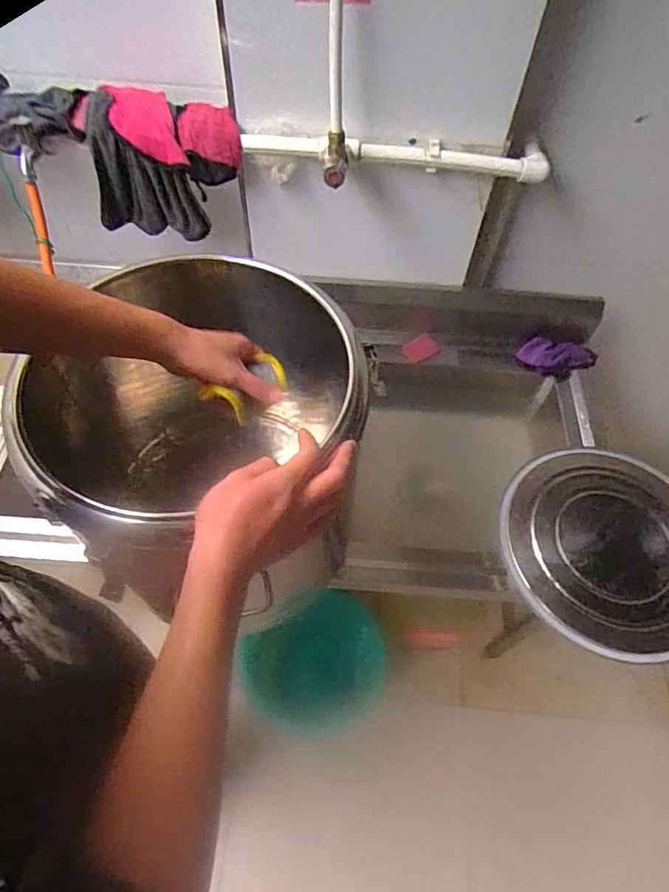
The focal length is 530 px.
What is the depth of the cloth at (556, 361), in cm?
113.7
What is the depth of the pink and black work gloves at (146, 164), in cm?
87.9
